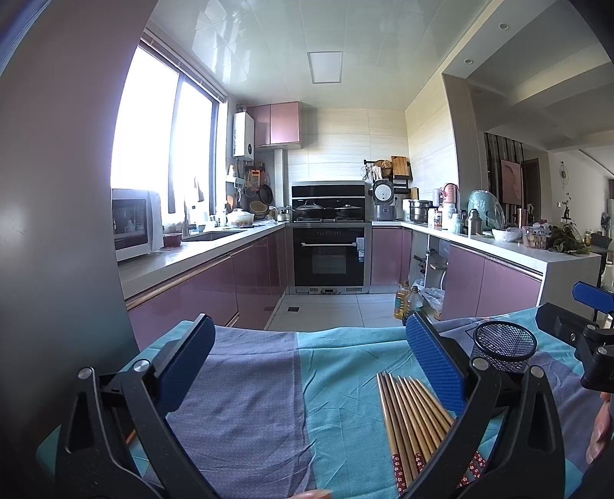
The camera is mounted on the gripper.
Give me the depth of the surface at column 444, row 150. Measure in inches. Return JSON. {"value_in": 70.6}
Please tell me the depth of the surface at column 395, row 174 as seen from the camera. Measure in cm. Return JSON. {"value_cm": 277.7}
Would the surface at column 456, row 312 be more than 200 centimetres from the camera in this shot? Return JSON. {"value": false}
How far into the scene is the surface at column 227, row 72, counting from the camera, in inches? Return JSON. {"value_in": 65.8}
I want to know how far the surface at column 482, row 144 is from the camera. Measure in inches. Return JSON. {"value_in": 104.8}
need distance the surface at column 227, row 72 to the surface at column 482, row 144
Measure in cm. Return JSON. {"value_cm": 358.9}
